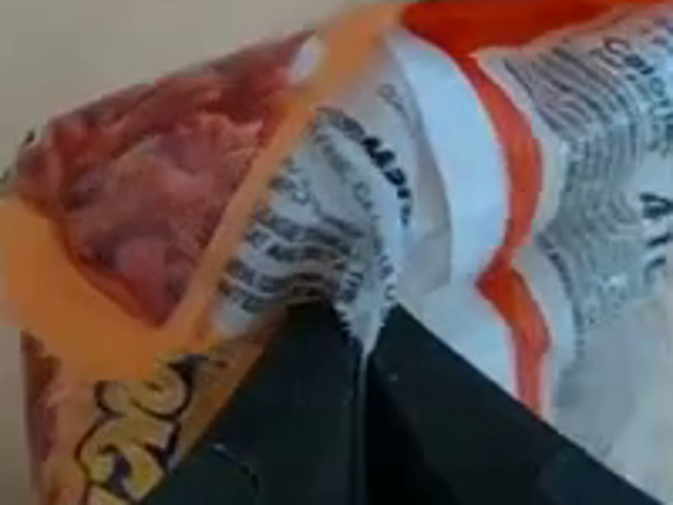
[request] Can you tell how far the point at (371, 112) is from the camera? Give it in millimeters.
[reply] Approximately 109 mm.
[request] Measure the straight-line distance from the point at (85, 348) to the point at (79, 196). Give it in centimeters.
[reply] Approximately 1.6 cm.
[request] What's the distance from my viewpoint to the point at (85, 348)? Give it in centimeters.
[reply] Approximately 11.4 cm.
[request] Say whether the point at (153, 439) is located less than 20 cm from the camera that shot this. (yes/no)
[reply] Yes.
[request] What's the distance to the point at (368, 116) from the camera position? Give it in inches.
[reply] Approximately 4.3 in.
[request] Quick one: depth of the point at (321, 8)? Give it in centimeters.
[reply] Approximately 19.4 cm.
